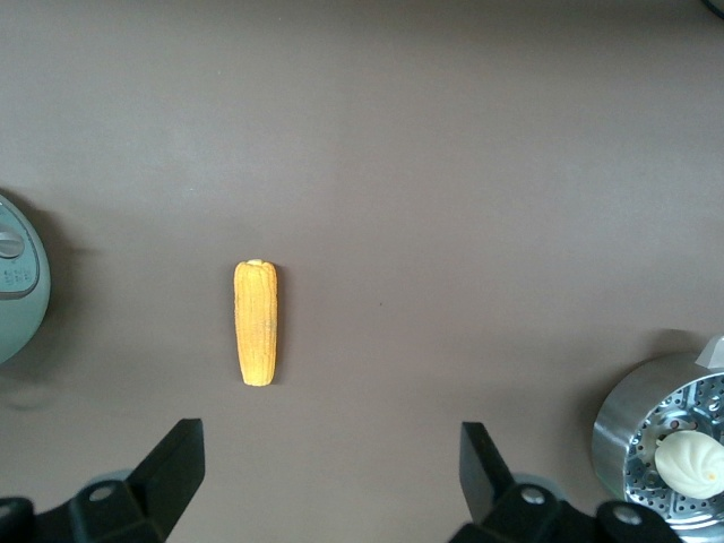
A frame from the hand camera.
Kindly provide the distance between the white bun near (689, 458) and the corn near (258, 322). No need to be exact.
About 54 cm.

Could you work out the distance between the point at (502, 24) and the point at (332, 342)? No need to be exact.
Straight line: 44 cm.

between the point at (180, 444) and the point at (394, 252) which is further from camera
The point at (394, 252), it's more distant.

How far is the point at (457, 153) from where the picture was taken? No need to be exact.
Around 54 cm.

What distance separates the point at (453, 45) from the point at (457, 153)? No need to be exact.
Looks like 13 cm.

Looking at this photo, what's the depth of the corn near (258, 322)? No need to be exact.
Approximately 53 cm.

